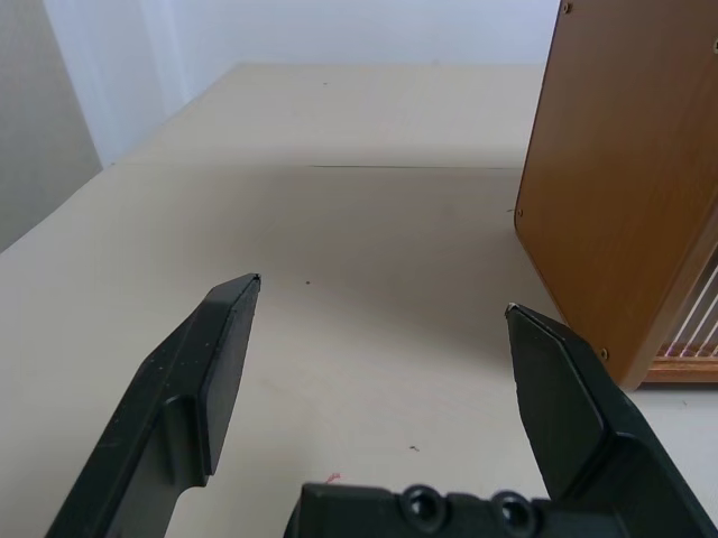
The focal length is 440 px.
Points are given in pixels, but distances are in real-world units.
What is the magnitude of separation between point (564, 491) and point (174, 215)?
0.979 feet

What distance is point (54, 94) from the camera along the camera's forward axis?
0.613m

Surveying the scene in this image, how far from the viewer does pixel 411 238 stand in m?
0.282

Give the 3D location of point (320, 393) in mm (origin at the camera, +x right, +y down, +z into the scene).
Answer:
(-17, 54, 192)

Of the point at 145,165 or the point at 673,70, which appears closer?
the point at 673,70

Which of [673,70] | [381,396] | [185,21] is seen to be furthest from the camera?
[185,21]

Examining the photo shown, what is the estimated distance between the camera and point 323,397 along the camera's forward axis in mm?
191

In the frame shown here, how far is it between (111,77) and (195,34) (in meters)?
0.140

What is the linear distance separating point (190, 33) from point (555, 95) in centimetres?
62.2

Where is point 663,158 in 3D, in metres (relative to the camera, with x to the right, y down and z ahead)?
(0.102, -0.038, 0.146)

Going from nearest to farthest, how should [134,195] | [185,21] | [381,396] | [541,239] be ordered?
1. [381,396]
2. [541,239]
3. [134,195]
4. [185,21]

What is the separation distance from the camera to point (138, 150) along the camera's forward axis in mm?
417

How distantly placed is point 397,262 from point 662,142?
5.71 inches

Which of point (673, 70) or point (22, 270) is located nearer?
point (673, 70)

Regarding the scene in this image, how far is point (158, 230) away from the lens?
0.976 ft

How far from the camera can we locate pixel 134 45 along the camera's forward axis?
64.4 centimetres

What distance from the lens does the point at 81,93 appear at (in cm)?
63.2

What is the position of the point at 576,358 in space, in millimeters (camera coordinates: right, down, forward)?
(39, 16, 80)

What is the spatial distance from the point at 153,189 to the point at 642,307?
1.089 ft

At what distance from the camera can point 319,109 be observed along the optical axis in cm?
48.8

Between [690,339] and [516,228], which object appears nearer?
[690,339]

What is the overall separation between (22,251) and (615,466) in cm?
33.5

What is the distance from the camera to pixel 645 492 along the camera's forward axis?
0.064 m
